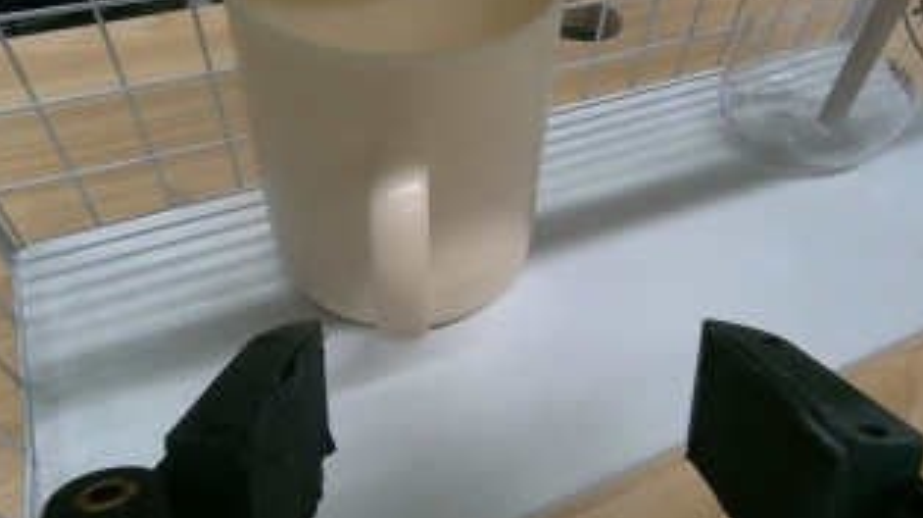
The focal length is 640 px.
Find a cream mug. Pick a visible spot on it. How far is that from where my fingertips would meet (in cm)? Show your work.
Where the fingertips would meet: at (501, 372), depth ≈ 11.4 cm
Cream mug: at (395, 139), depth ≈ 13.0 cm
Forward = object depth - fingertip depth = 13.0 - 11.4 = 1.6 cm
Right of the fingertips ≈ -2.0 cm
Down from the fingertips ≈ -4.6 cm
Total distance = √(forward² + right² + down²) = √(1.6² + (-2.0)² + (-4.6)²) = 5.3 cm
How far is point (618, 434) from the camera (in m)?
0.18
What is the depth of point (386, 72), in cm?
12.9
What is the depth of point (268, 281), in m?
0.21
